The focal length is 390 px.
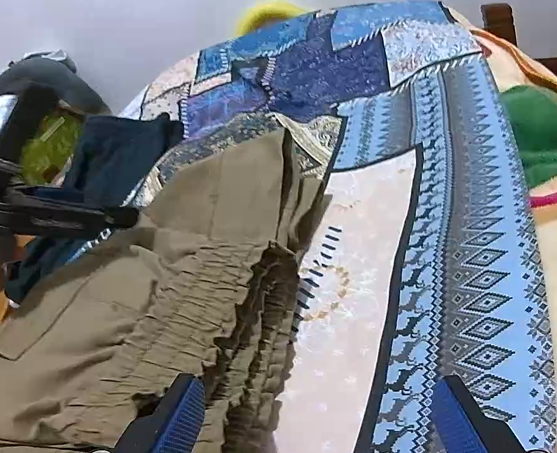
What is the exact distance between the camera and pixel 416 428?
0.476ft

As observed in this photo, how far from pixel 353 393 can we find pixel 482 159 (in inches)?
7.91

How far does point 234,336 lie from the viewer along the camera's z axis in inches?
8.14

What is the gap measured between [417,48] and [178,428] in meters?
0.494

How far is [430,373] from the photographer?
0.532ft

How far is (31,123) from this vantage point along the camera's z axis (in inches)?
8.77

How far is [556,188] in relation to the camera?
0.707 ft

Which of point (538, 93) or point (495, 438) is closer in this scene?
point (495, 438)

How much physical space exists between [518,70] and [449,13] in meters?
0.301

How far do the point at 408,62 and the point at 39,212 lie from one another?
42.7 centimetres

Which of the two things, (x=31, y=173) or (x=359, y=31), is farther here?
(x=31, y=173)

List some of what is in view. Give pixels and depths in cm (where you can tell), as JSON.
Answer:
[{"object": "waistband", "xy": [264, 303], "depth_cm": 23.4}, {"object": "pants", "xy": [125, 322]}, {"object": "quilt", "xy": [460, 259], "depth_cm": 19.8}]

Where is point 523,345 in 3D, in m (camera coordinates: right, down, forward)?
(0.105, 0.048, 0.138)

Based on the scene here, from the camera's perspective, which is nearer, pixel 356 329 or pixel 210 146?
pixel 356 329

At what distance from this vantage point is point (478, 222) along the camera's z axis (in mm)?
209

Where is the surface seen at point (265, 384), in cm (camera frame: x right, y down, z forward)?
(-0.8, 8.4, 19.7)

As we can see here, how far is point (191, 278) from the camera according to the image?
0.235 meters

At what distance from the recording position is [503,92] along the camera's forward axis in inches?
12.22
